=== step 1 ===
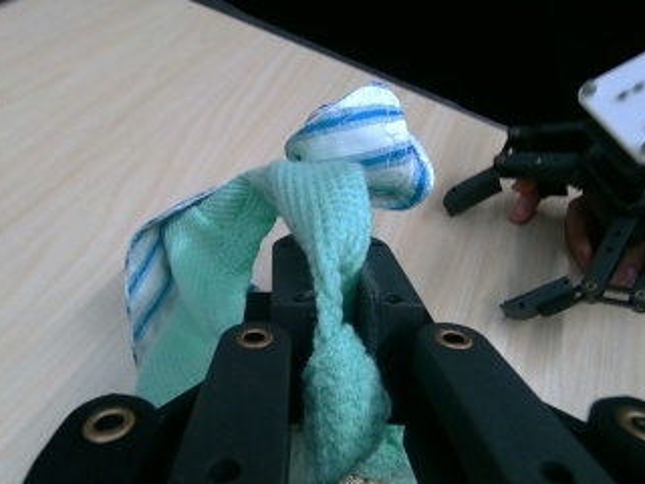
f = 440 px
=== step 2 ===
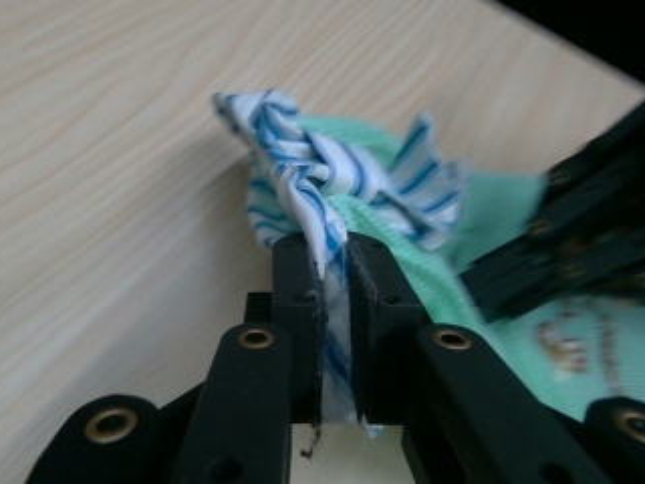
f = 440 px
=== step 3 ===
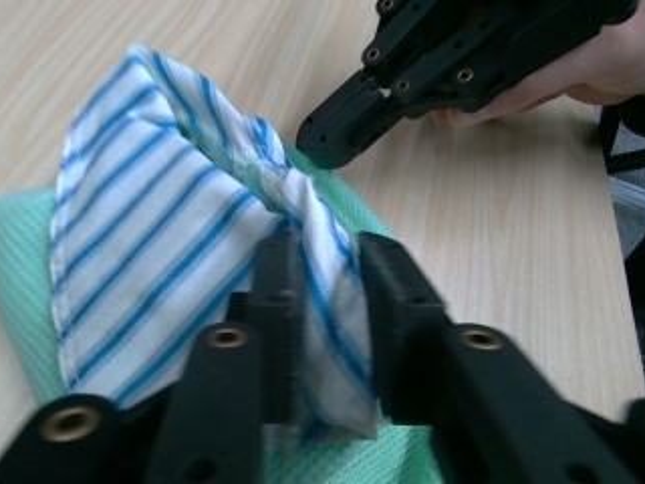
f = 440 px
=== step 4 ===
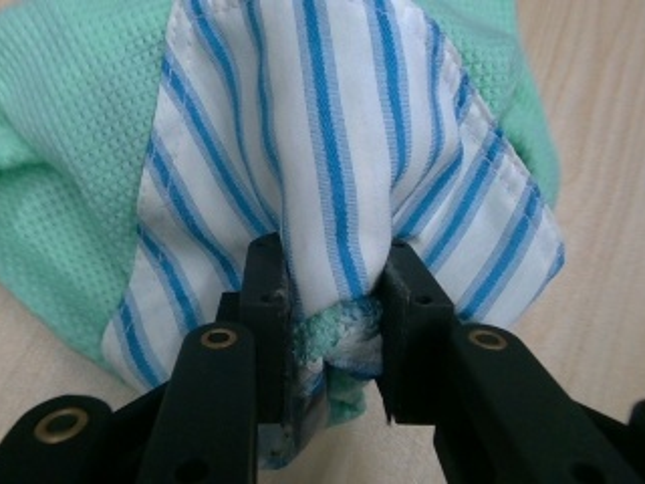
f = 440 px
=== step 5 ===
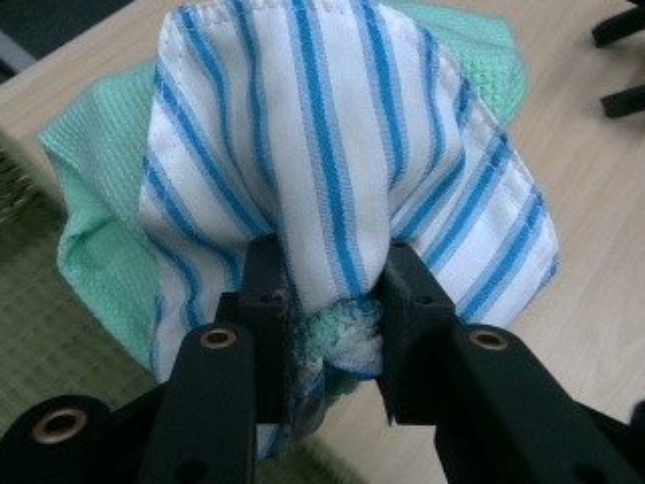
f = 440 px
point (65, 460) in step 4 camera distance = 0.05 m
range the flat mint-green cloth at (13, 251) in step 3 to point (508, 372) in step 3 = 0.16 m
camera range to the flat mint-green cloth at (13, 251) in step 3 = 0.15 m
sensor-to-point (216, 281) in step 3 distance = 0.12 m
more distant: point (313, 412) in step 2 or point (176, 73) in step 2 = point (176, 73) in step 2
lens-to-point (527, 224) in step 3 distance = 0.24 m
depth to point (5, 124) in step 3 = 0.19 m
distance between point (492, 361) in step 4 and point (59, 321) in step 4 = 0.09 m
